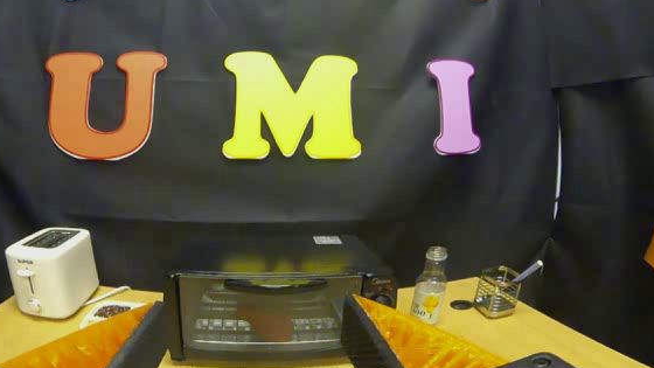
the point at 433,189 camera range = 97 cm.
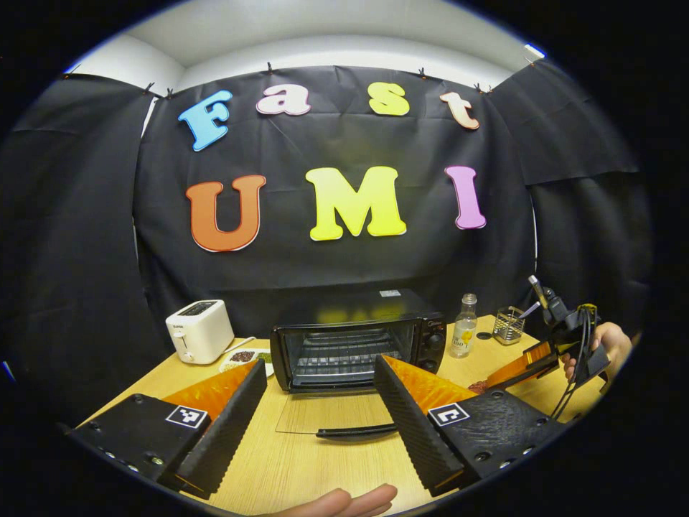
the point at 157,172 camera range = 62 cm.
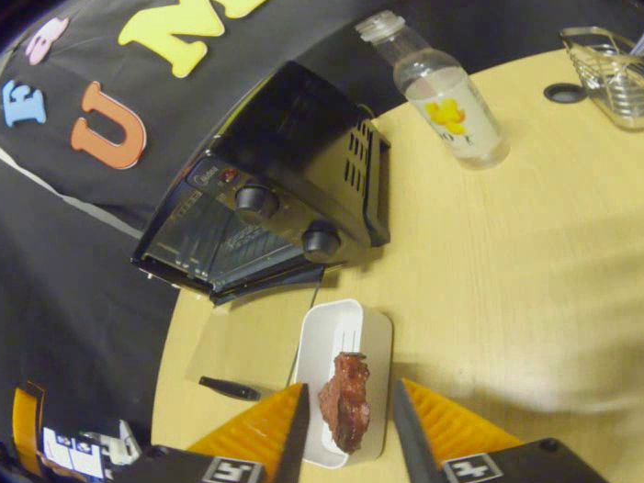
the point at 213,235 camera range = 52 cm.
